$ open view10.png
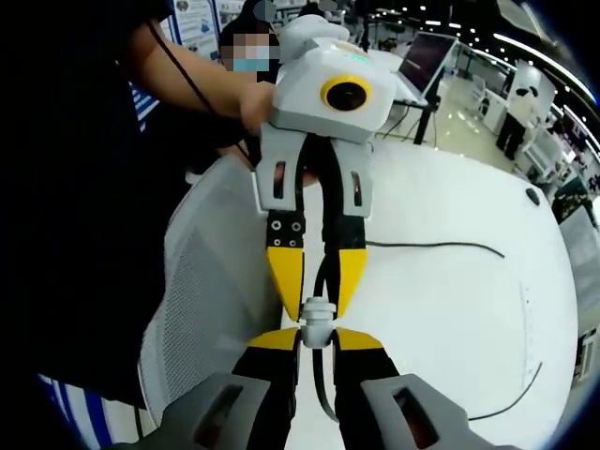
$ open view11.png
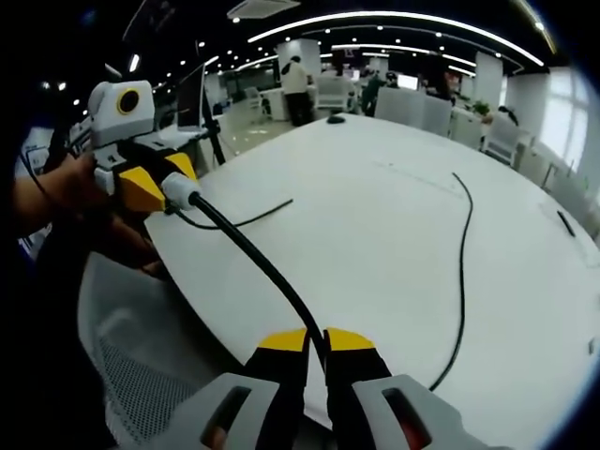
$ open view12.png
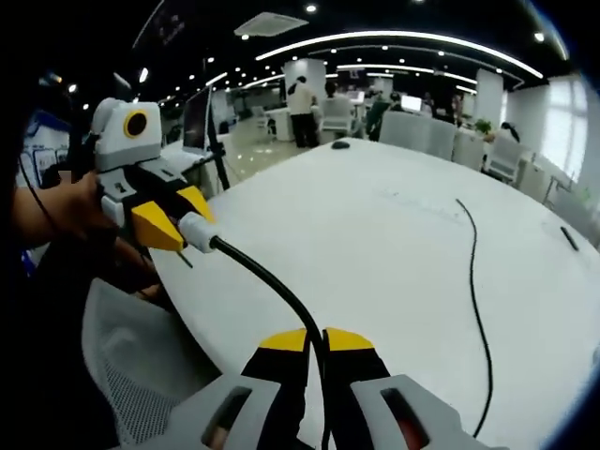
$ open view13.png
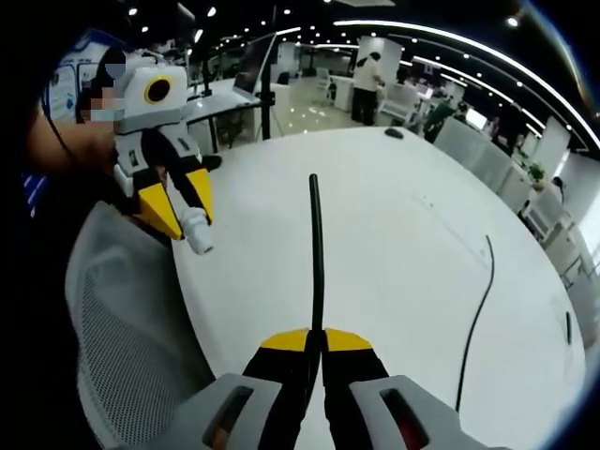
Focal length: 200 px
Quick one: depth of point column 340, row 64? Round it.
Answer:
About 3.94 meters.
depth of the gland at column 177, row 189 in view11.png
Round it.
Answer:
I'd say 0.10 meters.
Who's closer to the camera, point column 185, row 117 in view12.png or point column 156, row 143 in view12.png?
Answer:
Point column 156, row 143 in view12.png is closer to the camera.
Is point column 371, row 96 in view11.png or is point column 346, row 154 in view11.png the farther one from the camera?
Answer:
Point column 371, row 96 in view11.png is the more distant one.
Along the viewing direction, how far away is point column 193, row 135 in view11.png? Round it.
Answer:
The camera is 0.51 meters from point column 193, row 135 in view11.png.
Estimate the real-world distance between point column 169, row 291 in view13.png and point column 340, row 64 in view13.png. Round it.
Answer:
I'd say 6.12 meters.
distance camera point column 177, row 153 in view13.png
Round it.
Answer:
The depth is 0.14 meters.
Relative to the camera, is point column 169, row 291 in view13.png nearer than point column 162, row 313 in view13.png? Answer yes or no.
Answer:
no
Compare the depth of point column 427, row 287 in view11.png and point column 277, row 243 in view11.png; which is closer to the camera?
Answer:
Looks like point column 427, row 287 in view11.png.
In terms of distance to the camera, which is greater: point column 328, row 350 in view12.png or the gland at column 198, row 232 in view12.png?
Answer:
The gland at column 198, row 232 in view12.png, I'd say.
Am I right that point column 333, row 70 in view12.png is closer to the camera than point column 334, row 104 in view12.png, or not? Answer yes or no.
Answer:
no
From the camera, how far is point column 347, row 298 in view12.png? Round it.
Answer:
0.30 meters from the camera.
